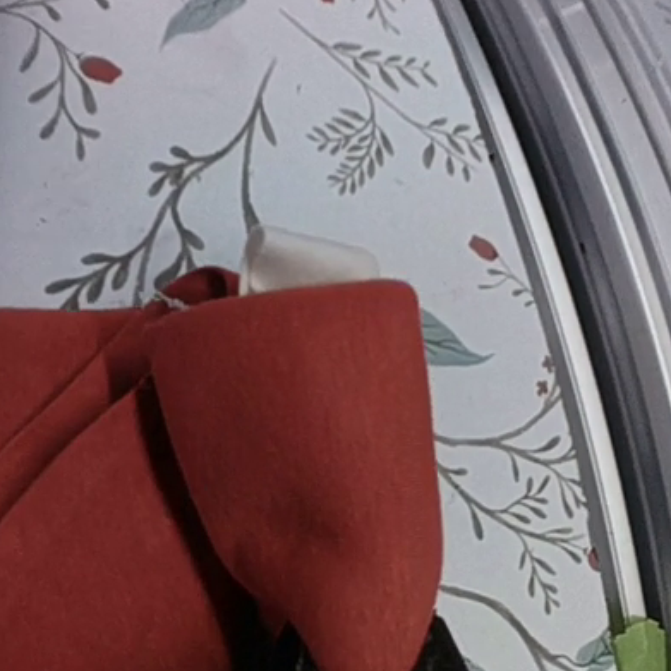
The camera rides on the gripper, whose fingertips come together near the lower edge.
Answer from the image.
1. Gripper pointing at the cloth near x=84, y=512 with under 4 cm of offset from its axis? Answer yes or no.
No
